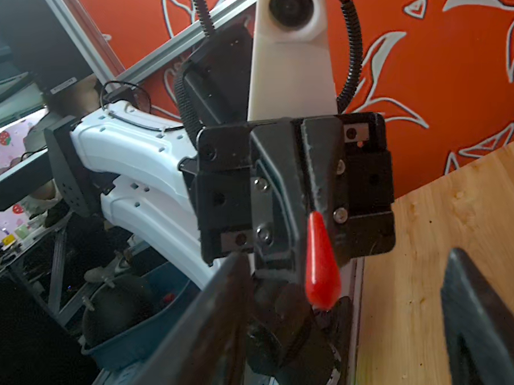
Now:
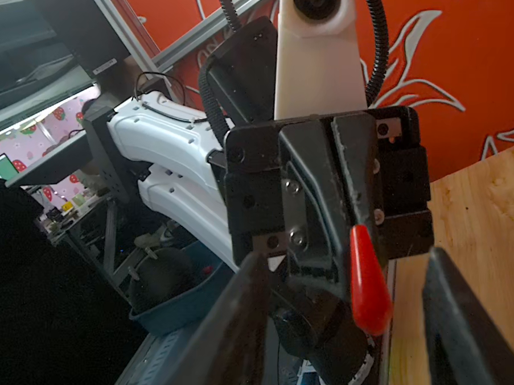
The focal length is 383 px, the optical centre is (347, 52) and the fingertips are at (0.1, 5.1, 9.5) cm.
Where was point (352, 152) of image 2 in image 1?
[318, 151]
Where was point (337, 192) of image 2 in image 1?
[300, 187]
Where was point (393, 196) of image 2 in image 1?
[357, 198]
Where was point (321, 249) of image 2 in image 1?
[284, 242]
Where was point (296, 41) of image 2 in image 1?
[271, 46]
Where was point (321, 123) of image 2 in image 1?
[291, 124]
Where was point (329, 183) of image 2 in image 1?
[293, 178]
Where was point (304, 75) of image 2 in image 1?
[277, 79]
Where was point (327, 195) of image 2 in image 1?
[290, 190]
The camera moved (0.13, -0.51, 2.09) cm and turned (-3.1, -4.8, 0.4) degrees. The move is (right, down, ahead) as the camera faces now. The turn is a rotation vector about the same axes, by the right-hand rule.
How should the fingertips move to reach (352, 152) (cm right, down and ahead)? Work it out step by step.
Match in image 1: (318, 151)
Lens distortion: small
Corrected for the turn = (318, 151) rotated by (3.1, 4.8, -0.4) degrees = (351, 129)
Disparity in y = 129 - 152 = -23 px
Pixels from centre = 129 - 52 = 77 px
Depth = (focal length × move down - pixels from centre × move ahead) / disparity = (383 × (-0.51) - 77 × 2.09) / (-23) = (-195.33 - 160.93) / (-23) = -356.26 / (-23) = 15.5 cm
Right of the camera ≈ 0.2 cm
Down from the camera ≈ 3.8 cm
From the fingertips = (right, down, depth) - fingertips = (0.2, 3.8, 15.5) - (0.1, 5.1, 9.5) = (0.1, -1.3, 6.0) cm
Between the fingers? no
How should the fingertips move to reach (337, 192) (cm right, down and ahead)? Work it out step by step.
Match in image 1: (300, 187)
Lens distortion: small
Corrected for the turn = (300, 187) rotated by (3.1, 4.8, -0.4) degrees = (334, 164)
Disparity in y = 164 - 192 = -28 px
Pixels from centre = 164 - 52 = 112 px
Depth = (focal length × move down - pixels from centre × move ahead) / disparity = (383 × (-0.51) - 112 × 2.09) / (-28) = (-195.33 - 234.08) / (-28) = -429.41 / (-28) = 15.3 cm
Right of the camera ≈ -0.4 cm
Down from the camera ≈ 5.2 cm
From the fingertips = (right, down, depth) - fingertips = (-0.4, 5.2, 15.3) - (0.1, 5.1, 9.5) = (-0.5, 0.1, 5.8) cm
Between the fingers? no
